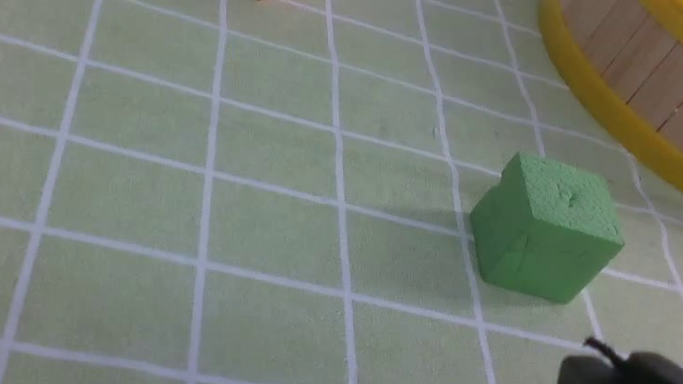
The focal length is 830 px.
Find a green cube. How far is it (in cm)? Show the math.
Location: (547, 237)
Endpoints: (474, 208), (619, 250)
Size in the image = √((619 − 474)² + (250 − 208)²) = 151 px
Physical size ≈ 5.1 cm
Distance from the camera = focal length × physical size / size in the image = 830 × 5.1 / 151 = 28.0 cm
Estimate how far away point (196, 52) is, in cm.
31.5
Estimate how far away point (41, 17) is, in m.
0.297
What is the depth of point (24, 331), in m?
0.213
